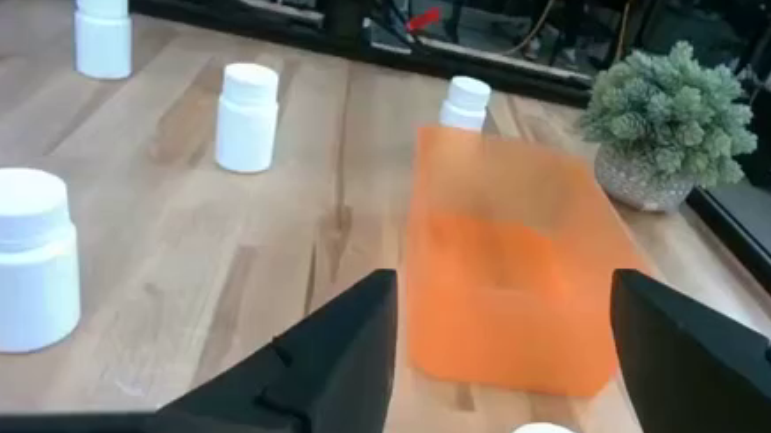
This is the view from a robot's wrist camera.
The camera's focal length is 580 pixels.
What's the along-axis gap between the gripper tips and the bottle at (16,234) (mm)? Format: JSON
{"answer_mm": 110}

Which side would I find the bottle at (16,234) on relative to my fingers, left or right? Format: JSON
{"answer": "left"}

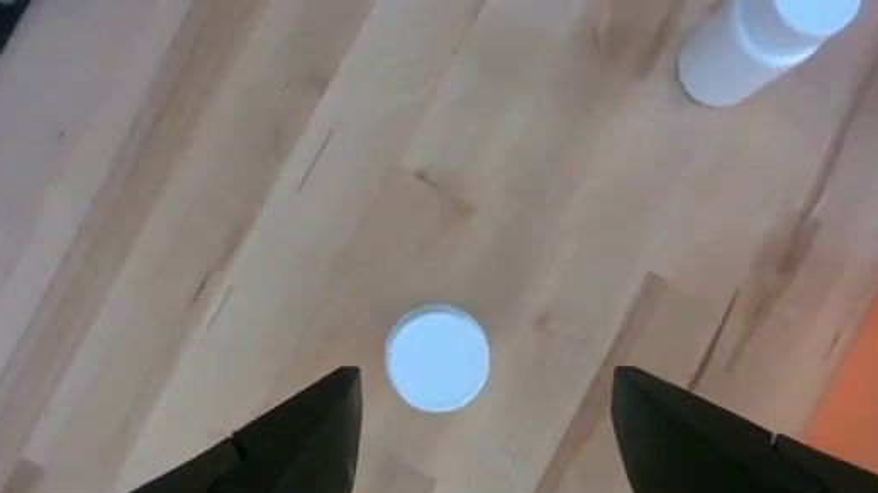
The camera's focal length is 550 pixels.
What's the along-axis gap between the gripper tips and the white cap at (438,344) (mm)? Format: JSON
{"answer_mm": 82}

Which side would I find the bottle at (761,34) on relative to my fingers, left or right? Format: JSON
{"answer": "right"}

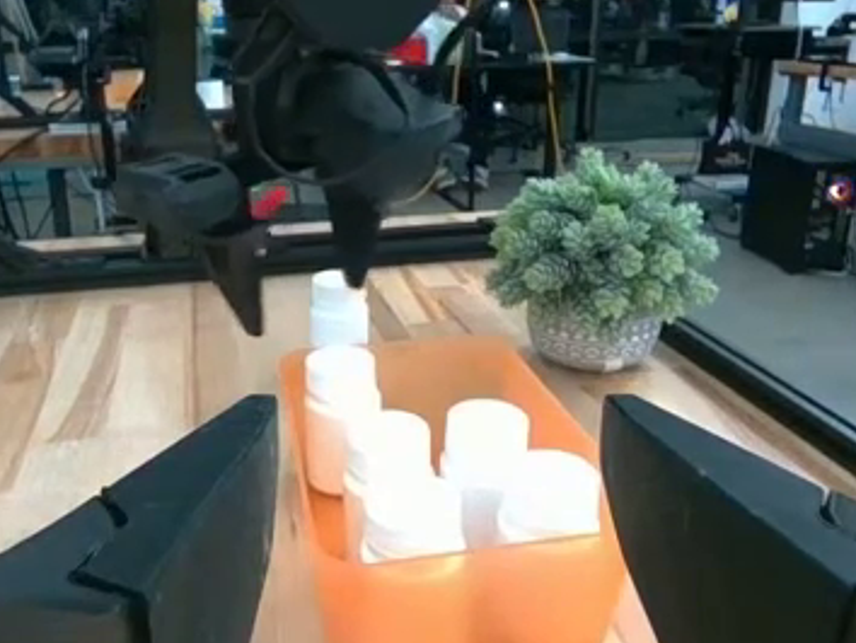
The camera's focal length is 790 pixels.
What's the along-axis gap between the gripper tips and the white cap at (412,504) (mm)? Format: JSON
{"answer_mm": 162}

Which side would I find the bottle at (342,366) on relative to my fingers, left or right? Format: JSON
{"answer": "left"}

